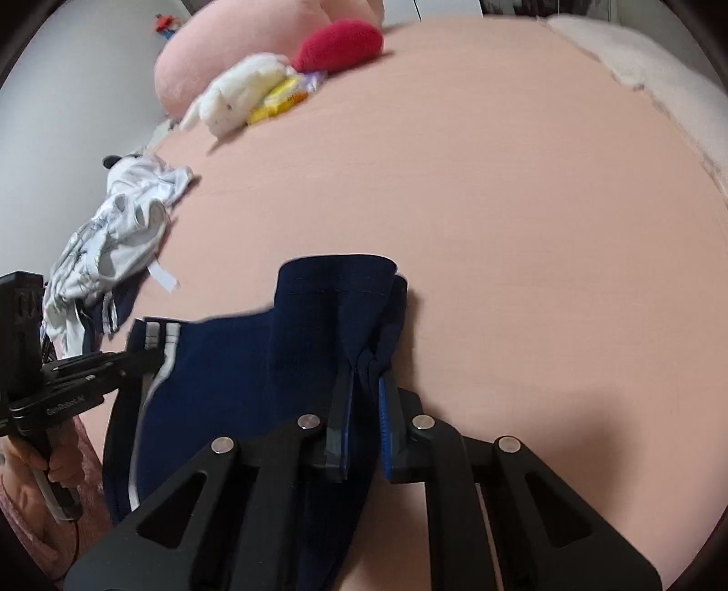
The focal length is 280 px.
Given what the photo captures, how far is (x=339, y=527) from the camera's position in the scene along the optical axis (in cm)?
9.9

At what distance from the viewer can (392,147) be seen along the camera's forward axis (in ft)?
0.773

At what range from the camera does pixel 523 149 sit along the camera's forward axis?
0.184 metres

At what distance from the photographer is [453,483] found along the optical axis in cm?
5.4

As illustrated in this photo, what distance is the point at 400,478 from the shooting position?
0.218 ft

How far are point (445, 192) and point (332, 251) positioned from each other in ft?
0.305

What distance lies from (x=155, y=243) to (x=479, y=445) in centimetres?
42.2

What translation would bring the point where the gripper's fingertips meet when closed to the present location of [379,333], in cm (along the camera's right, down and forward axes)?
(0.7, -2.1, 0.2)

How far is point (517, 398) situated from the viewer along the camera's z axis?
114mm

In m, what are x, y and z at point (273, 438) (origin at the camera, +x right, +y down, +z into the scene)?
(-0.026, 0.040, 0.071)

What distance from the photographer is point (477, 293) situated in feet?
0.480

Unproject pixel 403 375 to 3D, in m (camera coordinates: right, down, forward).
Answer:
(0.021, 0.038, 0.140)

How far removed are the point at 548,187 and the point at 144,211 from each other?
46.8 cm

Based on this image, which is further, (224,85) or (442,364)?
(224,85)

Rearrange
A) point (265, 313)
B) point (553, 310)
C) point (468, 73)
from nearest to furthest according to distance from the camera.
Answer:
point (553, 310)
point (265, 313)
point (468, 73)

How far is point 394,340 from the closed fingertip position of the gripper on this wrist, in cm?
2.3

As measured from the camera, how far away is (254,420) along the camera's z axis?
0.144 meters

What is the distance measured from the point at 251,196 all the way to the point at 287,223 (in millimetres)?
92

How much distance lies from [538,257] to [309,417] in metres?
0.148

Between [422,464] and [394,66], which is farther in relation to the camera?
[394,66]

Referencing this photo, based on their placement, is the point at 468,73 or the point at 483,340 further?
the point at 468,73

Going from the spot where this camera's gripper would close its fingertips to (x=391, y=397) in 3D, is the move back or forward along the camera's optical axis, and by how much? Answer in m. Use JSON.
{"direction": "back", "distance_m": 0.035}

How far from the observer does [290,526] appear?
4.2 cm

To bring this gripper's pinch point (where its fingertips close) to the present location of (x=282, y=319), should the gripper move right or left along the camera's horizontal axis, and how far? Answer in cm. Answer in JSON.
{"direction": "left", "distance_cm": 4.1}

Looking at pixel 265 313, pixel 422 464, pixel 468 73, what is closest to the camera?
pixel 422 464

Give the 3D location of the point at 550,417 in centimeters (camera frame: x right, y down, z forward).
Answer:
(9.0, 5.5, 10.3)

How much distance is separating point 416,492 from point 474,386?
5.9 cm
